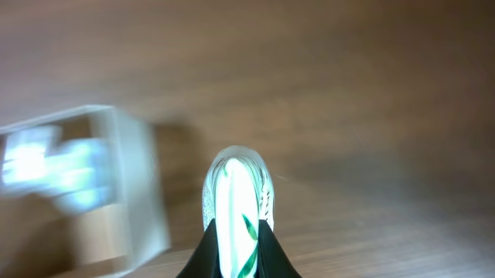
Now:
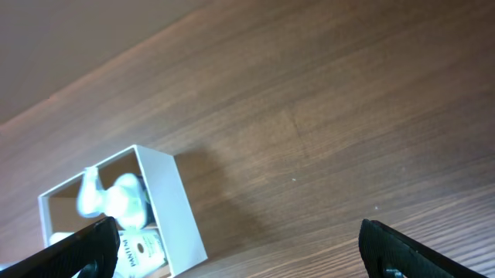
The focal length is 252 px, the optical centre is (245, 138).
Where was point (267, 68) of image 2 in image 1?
[274, 45]
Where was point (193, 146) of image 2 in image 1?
[173, 117]
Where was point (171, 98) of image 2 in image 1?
[154, 55]
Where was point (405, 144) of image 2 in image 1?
[403, 161]
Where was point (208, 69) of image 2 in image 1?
[205, 31]
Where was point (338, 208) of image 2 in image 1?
[322, 215]
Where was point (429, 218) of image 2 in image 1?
[410, 239]
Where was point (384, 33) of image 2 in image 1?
[407, 36]
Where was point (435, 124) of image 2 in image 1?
[436, 145]
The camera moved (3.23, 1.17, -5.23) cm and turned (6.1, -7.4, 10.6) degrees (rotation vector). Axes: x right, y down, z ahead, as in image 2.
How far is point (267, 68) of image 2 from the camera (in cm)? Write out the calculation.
In image 1: (274, 45)
Lens distortion: small
With the camera's turn undone = (274, 45) rotated by (-6.1, 7.4, -10.6) degrees = (291, 66)
Shift in x = 291 - 267 = 24 px
Pixels from centre = 291 - 245 = 46 px
Depth = (focal length * move right - pixels from centre * move ahead) / shift = (252 * 3.23 - 46 * (-5.23)) / 24 = (813.96 - (-240.58)) / 24 = 1054.54 / 24 = 43.9 cm
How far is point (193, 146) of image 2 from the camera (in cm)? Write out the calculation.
In image 1: (173, 117)
Lens distortion: small
With the camera's turn undone = (173, 117) rotated by (-6.1, 7.4, -10.6) degrees = (207, 154)
Shift in x = 207 - 193 = 14 px
Pixels from centre = 207 - 245 = -38 px
Depth = (focal length * move right - pixels from centre * move ahead) / shift = (252 * 3.23 - (-38) * (-5.23)) / 14 = (813.96 - 198.74) / 14 = 615.22 / 14 = 43.9 cm
